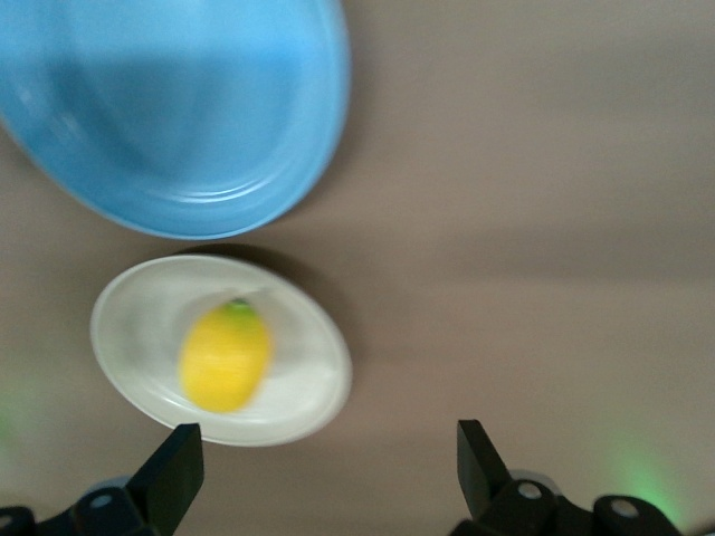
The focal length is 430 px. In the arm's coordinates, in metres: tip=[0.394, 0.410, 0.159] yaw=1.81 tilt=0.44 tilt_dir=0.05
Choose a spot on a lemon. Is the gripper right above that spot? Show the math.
Lemon: pixel (226, 357)
Where the gripper would land: (361, 236)
Gap right in the picture ≈ -0.096 m
Gap up in the picture ≈ -0.080 m
Picture right, in the arm's axes = (cos(yaw), sin(yaw)) = (cos(1.81), sin(1.81)) = (-0.237, 0.972)
Picture up, in the arm's axes = (-sin(yaw), cos(yaw)) = (-0.972, -0.237)
Move = gap right × picture right + gap up × picture up = -0.096 × (-0.237, 0.972) + (-0.080) × (-0.972, -0.237) = (0.101, -0.074) m
Goal = tip + move = (0.394, 0.410) + (0.101, -0.074) = (0.495, 0.336) m
Length of the move = √(0.101² + (-0.074)²) = 0.125 m
Lined up (within 0.02 m)? 0.125 ≥ 0.02, so no
